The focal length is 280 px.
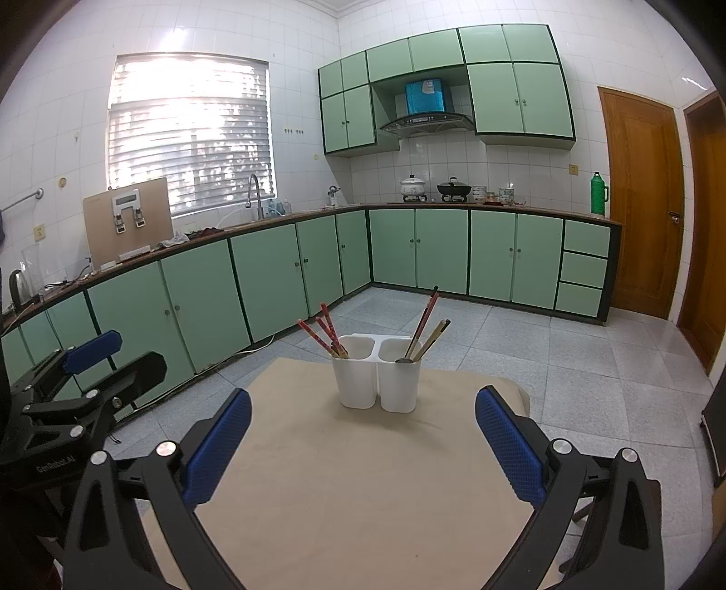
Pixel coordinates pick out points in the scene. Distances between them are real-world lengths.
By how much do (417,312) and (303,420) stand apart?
5.632ft

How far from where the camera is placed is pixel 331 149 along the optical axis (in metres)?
2.505

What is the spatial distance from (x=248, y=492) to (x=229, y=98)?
2517 mm

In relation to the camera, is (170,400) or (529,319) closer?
(170,400)

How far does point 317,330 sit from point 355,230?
96.4 cm

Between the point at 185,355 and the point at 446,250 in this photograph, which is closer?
the point at 185,355

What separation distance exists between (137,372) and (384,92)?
3.017m

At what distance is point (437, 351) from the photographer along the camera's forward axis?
1566 mm

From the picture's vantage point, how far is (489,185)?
2200mm

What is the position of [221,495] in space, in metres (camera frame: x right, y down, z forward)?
(-0.217, 0.284, 0.313)

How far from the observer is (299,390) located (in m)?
0.559

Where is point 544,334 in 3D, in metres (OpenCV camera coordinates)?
(1.217, 0.173, 1.587)

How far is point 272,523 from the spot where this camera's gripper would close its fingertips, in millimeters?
319

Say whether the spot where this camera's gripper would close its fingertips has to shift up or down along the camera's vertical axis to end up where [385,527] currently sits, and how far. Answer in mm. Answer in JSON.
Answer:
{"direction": "down", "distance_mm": 242}

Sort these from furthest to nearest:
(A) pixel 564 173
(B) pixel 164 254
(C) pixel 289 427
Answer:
(A) pixel 564 173
(B) pixel 164 254
(C) pixel 289 427

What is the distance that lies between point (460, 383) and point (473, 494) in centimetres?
26.0

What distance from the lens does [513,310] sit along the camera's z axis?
1.967m

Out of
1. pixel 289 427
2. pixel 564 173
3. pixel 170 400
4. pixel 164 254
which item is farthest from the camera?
pixel 564 173

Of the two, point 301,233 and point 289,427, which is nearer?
point 289,427

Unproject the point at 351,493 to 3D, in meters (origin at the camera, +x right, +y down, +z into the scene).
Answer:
(-0.017, 0.259, 0.331)

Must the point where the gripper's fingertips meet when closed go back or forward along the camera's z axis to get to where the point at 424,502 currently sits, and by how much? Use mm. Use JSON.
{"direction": "forward", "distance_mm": 175}

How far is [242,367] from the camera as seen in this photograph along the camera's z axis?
5.072 ft

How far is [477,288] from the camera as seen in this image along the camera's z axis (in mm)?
2120

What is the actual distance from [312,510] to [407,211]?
7.388 ft

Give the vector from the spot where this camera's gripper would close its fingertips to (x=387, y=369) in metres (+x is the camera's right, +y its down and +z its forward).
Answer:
(0.036, 0.059, 0.304)

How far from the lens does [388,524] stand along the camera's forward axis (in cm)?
27.8

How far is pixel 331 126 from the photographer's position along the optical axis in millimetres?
2385
